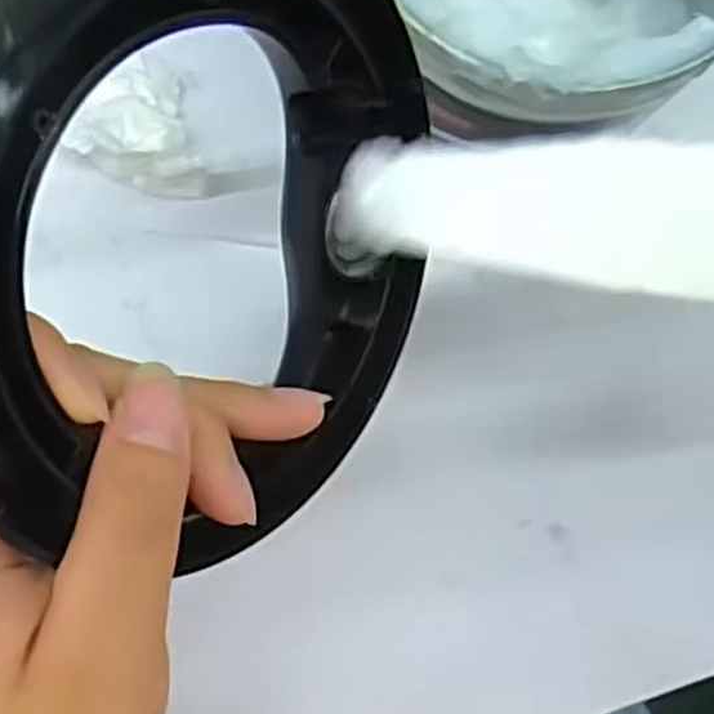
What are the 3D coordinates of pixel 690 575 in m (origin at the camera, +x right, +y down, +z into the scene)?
(0.121, 0.081, 0.351)

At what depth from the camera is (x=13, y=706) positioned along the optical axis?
0.161 meters

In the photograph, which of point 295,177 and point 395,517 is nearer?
point 295,177

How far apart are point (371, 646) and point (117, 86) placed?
215 millimetres

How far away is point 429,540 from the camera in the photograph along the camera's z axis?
33.1 cm

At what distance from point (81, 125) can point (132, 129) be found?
0.056ft

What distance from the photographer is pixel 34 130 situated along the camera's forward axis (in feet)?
0.473

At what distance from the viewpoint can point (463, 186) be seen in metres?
0.202

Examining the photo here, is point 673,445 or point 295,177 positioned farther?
point 673,445

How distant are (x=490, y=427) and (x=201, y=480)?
6.94 inches

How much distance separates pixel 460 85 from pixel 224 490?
135 millimetres

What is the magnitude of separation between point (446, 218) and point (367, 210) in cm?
1.8

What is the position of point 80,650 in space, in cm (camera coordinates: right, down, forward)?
(-5.1, 5.4, 16.3)

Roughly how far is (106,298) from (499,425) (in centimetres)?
14.9

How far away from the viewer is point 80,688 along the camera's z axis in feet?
0.533

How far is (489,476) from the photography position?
1.106 ft

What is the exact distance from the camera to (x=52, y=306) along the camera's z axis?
1.060 ft

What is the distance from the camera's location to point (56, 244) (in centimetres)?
32.3

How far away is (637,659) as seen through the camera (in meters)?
0.339

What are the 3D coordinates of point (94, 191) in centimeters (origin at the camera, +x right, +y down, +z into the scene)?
(-9.5, -5.9, 32.6)
